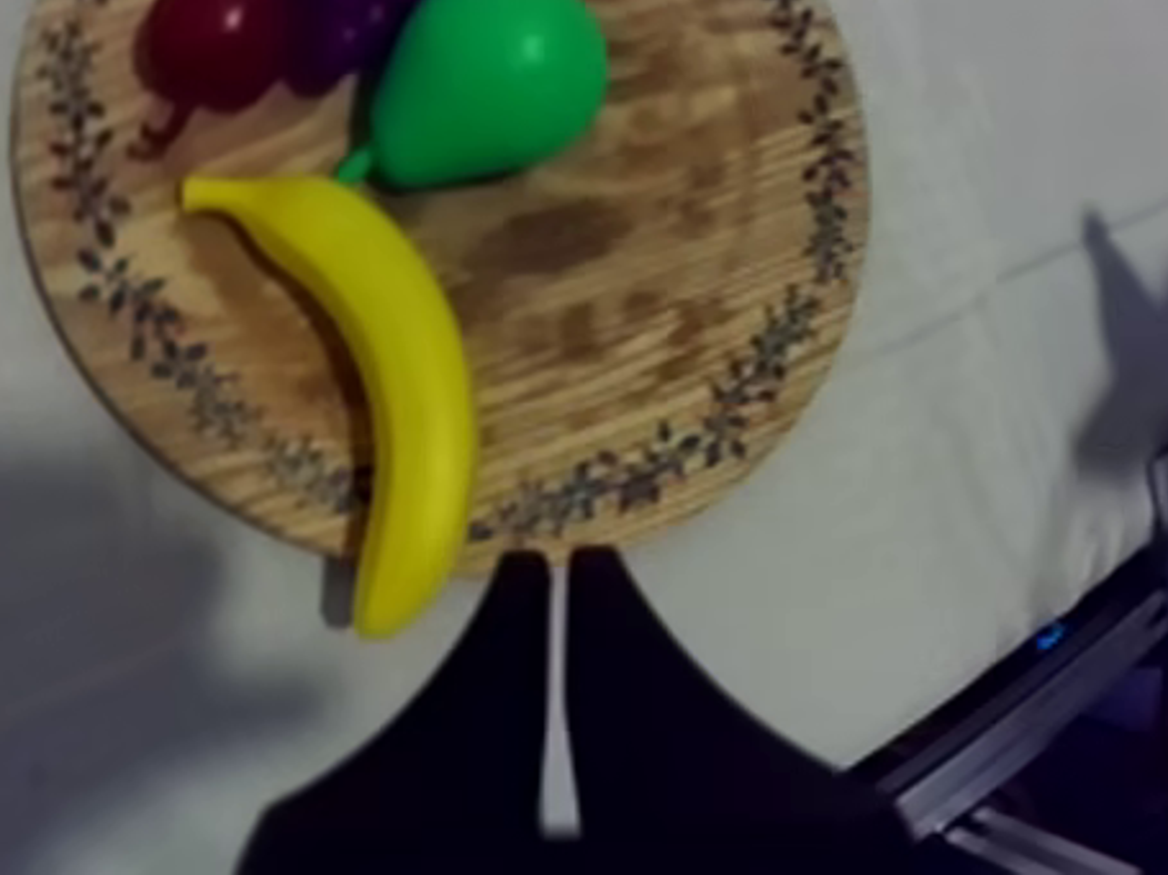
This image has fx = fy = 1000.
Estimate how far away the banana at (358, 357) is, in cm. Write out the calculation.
Physical size ≈ 13.8 cm
Edges: (284, 176), (449, 579)
Size in pixels = sqrt((449 - 284)^2 + (579 - 176)^2) = 435 px
Distance = focal length * physical size / size in pixels = 1000 * 13.8 / 435 = 31.7 cm
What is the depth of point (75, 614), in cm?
29.5
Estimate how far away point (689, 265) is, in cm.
37.1
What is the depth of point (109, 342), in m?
0.30
